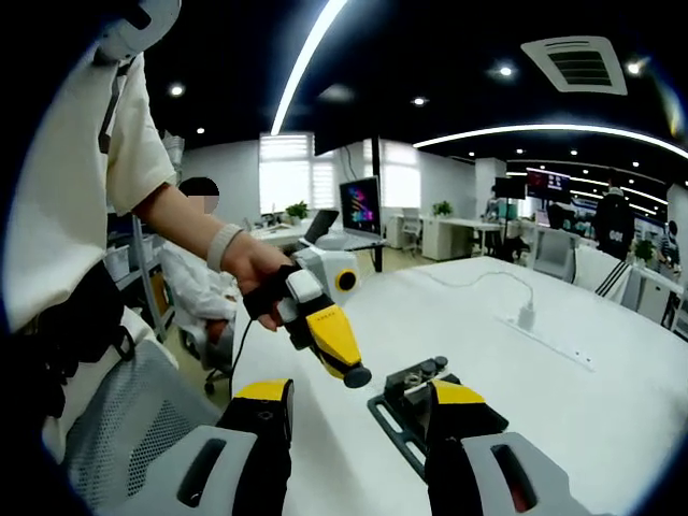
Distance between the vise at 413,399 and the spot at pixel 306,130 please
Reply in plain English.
4912 mm

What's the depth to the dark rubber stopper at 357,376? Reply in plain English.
Around 133 mm.

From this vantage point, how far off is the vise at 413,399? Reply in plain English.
It's about 227 mm away.

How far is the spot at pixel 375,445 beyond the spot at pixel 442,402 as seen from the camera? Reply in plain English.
Depth difference is 129 mm.

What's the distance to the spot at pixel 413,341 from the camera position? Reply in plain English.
Around 417 mm.

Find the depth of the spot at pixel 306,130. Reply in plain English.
It's roughly 3928 mm from the lens.

